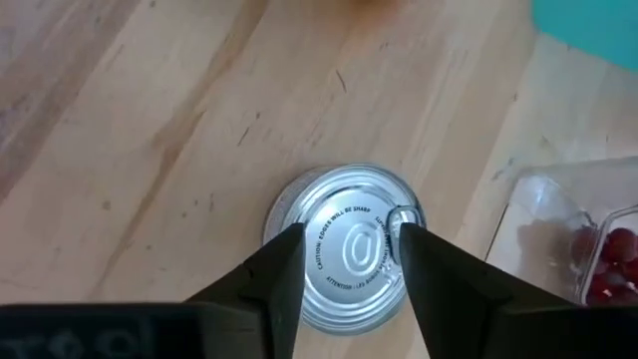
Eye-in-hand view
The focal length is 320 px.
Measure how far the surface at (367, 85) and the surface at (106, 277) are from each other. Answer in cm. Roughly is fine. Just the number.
17
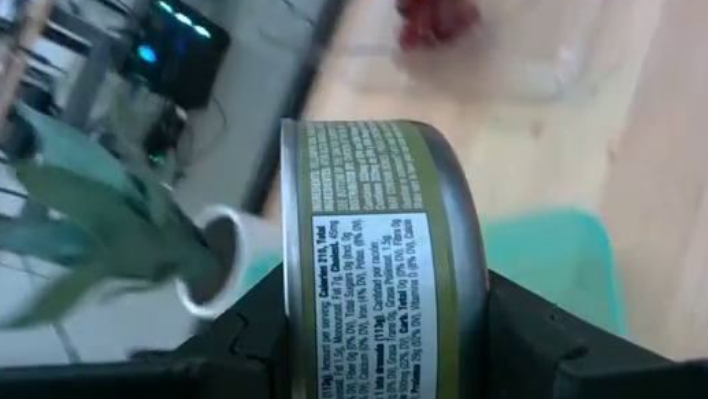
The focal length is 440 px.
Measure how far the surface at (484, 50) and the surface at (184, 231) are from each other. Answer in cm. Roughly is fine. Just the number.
27
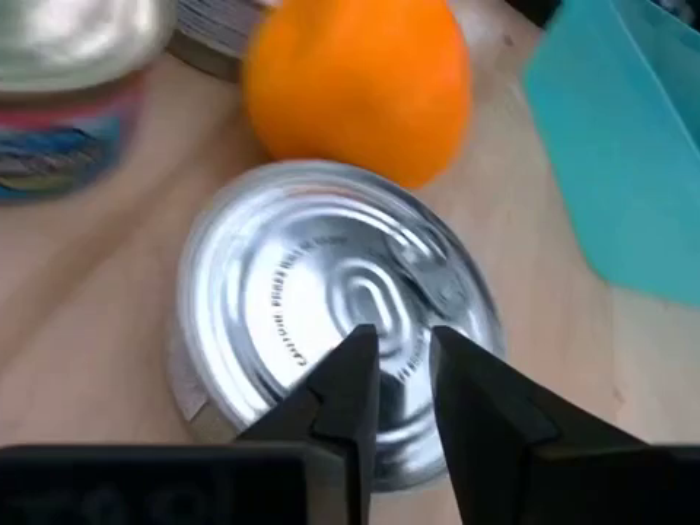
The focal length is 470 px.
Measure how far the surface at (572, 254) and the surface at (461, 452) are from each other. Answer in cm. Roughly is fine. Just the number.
14
